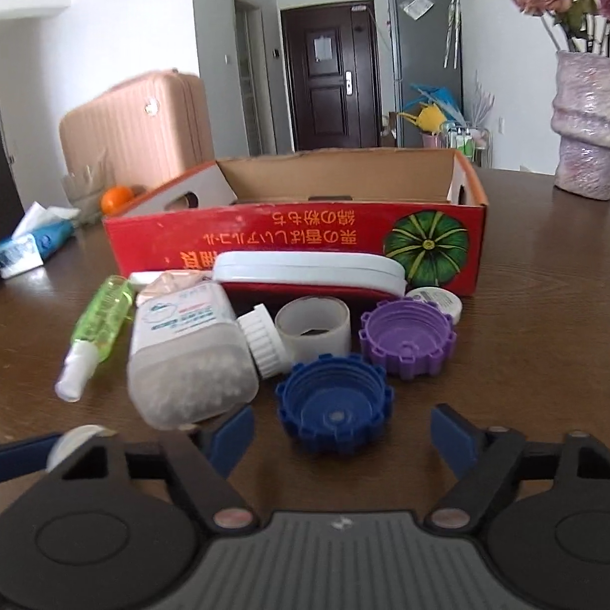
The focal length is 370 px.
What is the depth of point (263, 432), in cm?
17.3
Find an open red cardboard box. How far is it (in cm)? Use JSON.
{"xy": [292, 234], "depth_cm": 25.6}
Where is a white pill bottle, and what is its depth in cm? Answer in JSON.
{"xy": [189, 356], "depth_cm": 16.6}
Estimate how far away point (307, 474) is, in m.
0.15
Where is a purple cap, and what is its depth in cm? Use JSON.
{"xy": [406, 337], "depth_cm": 19.7}
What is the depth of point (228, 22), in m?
2.35
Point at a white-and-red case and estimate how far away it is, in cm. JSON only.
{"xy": [307, 272], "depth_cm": 21.8}
